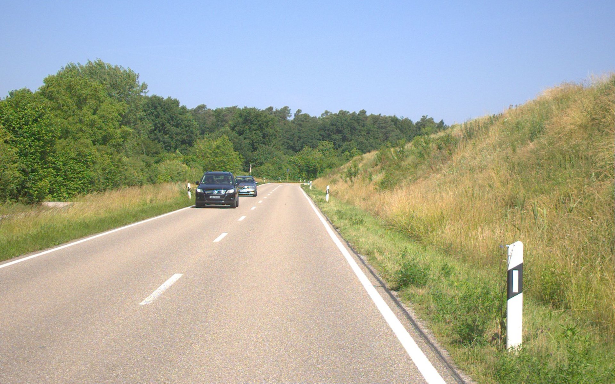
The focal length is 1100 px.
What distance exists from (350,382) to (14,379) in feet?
8.07

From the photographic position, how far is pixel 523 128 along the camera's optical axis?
132ft

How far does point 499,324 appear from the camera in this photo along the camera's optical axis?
407 inches

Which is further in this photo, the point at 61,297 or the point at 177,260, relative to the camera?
the point at 177,260

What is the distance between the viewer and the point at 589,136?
27877 mm

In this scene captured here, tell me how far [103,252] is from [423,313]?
29.5 ft

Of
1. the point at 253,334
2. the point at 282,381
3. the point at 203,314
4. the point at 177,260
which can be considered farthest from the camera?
the point at 177,260

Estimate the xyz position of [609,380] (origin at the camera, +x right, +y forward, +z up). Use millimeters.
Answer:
(2036, 7360, -1280)

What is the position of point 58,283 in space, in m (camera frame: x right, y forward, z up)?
(-3.28, 14.57, -1.26)

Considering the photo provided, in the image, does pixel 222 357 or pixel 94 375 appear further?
pixel 222 357

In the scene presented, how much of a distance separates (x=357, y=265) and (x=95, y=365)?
32.2ft

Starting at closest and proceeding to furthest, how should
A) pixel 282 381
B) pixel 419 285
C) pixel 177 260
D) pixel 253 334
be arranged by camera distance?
1. pixel 282 381
2. pixel 253 334
3. pixel 419 285
4. pixel 177 260

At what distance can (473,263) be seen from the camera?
1780 cm

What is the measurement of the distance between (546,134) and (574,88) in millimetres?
5312

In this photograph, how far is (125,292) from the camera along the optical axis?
13734 mm

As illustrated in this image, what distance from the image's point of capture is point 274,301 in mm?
12927

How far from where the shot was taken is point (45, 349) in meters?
9.26

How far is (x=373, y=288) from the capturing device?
573 inches

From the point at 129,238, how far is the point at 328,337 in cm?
1440

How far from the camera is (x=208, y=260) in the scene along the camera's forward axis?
61.4 ft

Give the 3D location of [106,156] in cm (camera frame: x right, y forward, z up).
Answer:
(-1356, 7485, 217)

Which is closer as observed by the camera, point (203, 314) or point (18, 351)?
point (18, 351)

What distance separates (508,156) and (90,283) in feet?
77.4
